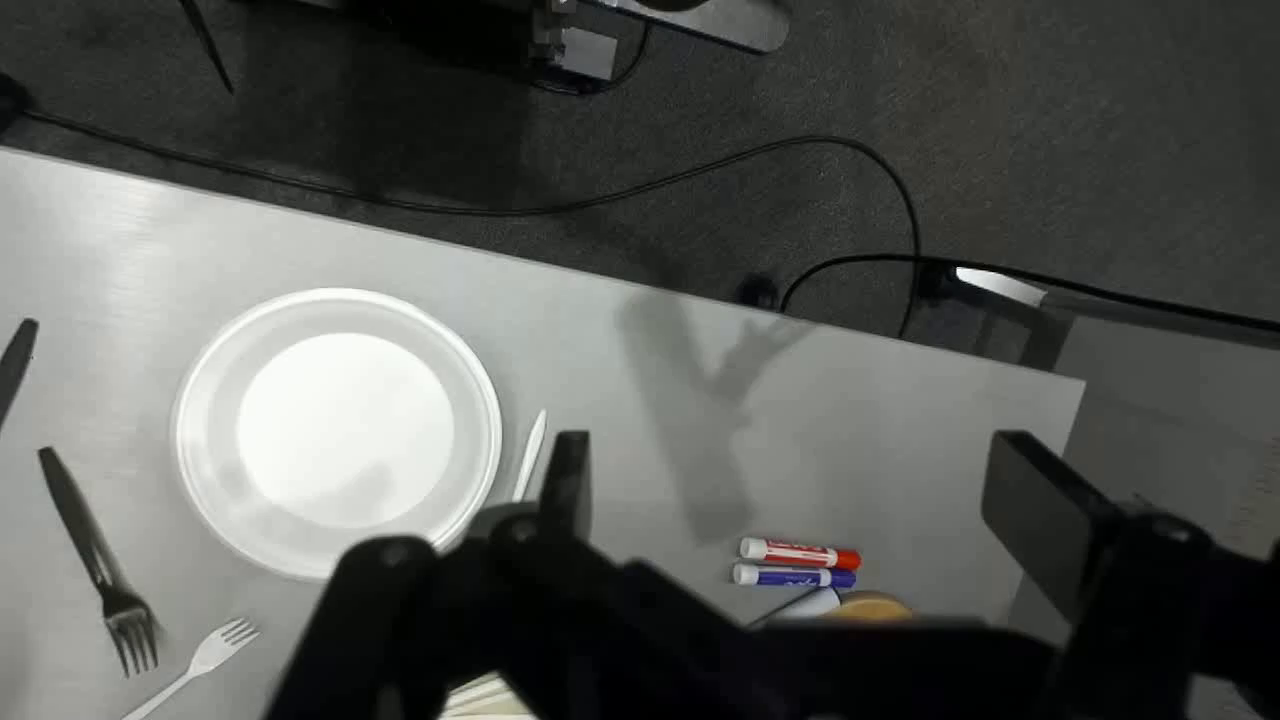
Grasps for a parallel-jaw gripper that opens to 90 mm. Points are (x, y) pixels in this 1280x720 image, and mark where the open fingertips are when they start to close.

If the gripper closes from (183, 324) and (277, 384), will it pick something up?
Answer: Yes

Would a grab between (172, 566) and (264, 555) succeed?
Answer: No

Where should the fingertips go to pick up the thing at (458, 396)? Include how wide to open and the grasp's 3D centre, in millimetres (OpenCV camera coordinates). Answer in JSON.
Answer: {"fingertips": [[179, 359], [255, 389]], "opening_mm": 52, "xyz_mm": [-301, 9, 521]}

